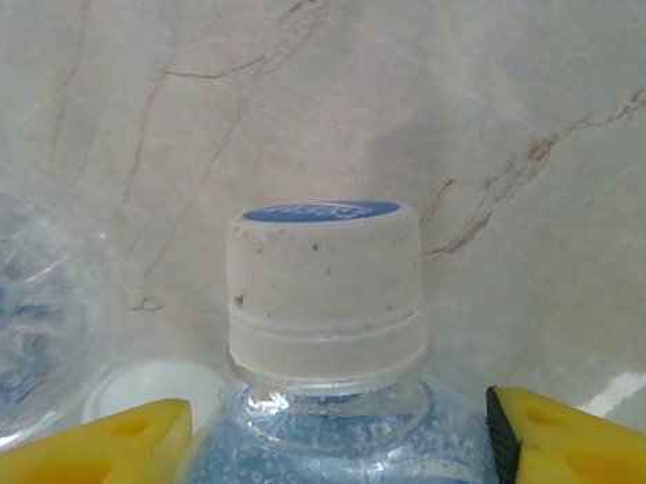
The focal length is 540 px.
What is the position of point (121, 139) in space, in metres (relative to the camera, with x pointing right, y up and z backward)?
(-0.051, 0.026, -0.135)

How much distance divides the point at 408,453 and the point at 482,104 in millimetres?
60

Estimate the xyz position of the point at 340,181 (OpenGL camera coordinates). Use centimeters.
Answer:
(0.4, 1.3, -11.4)

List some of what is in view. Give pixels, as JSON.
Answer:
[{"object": "white cap", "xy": [154, 390]}]

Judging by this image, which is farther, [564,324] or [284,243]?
[564,324]

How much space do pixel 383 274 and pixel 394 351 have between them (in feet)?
0.037

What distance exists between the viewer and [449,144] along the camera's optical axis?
10.1 centimetres

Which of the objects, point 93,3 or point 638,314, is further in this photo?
point 93,3

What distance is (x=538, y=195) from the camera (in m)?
0.098

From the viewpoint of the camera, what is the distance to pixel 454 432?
80 millimetres

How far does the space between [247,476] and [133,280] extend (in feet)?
0.301

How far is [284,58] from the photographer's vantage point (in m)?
0.109

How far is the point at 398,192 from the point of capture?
0.357 feet

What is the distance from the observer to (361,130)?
107 mm

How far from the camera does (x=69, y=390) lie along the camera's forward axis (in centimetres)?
18.4

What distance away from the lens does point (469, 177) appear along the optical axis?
102 millimetres

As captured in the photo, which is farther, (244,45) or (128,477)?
(244,45)

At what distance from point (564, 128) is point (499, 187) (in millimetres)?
15
